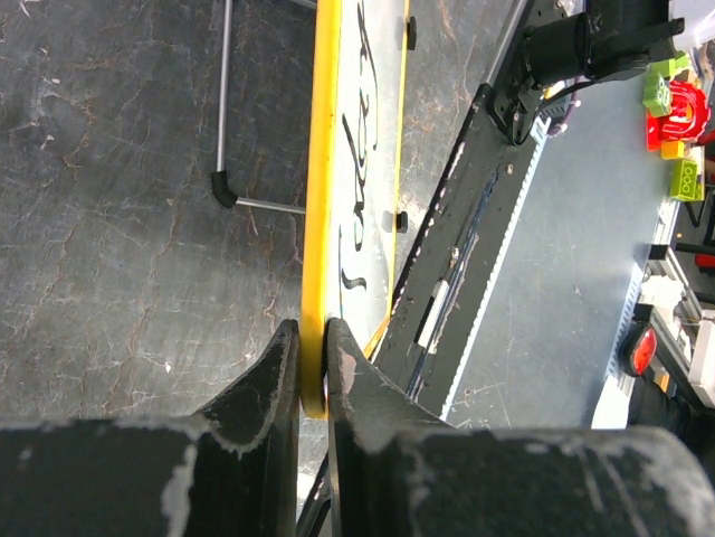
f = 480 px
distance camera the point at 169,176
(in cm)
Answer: 29.5cm.
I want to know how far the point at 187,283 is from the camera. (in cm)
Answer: 30.7cm.
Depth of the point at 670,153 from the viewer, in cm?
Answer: 86.4cm.
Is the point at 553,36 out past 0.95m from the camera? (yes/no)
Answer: No.
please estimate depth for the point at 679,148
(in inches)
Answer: 33.9in.
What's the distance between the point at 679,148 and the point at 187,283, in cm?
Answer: 88.8cm.
